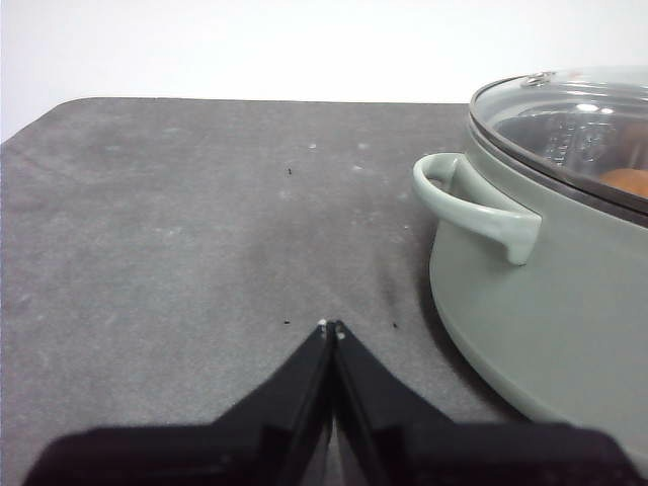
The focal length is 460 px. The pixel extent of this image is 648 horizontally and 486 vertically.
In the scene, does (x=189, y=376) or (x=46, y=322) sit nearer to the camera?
(x=189, y=376)

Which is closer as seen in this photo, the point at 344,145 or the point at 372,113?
the point at 344,145

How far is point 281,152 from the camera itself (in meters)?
0.56

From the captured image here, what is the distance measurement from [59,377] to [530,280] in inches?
10.33

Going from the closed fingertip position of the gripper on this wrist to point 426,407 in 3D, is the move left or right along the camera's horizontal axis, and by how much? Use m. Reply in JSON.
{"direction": "right", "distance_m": 0.017}

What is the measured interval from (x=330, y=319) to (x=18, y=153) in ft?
1.49

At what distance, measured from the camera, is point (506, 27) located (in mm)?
704

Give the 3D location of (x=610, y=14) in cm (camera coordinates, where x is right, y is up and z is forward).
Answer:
(42.4, 34.9, 69.9)

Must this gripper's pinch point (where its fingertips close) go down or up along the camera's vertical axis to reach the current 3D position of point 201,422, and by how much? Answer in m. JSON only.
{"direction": "down", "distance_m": 0.069}

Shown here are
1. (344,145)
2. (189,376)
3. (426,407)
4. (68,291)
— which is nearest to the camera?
(426,407)

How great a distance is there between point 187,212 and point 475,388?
0.972ft

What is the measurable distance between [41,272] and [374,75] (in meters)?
0.56

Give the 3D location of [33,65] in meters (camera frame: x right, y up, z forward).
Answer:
(-0.452, 0.271, 0.699)

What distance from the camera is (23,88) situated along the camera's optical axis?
715 millimetres

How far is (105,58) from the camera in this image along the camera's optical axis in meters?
0.70

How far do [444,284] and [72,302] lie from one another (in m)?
0.25

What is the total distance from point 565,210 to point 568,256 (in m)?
0.02

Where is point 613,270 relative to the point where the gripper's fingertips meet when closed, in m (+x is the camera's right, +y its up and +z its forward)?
(0.106, 0.017, 0.042)

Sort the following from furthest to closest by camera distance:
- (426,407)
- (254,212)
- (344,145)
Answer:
(344,145)
(254,212)
(426,407)

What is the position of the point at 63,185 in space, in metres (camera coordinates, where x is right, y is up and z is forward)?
(-0.274, 0.059, 0.473)

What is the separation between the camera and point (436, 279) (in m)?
0.29

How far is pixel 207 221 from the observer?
1.383 feet

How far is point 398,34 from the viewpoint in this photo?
2.307 ft

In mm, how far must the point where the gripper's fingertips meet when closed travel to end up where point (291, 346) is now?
168

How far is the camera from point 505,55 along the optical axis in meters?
0.73

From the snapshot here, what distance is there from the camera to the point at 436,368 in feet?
0.93

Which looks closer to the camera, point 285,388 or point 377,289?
point 285,388
